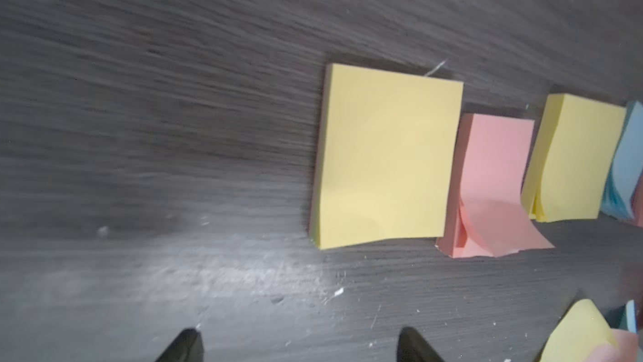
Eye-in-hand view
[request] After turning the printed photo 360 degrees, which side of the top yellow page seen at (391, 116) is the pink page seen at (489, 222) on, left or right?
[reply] right
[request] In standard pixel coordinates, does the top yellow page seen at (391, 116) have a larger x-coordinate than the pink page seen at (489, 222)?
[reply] no
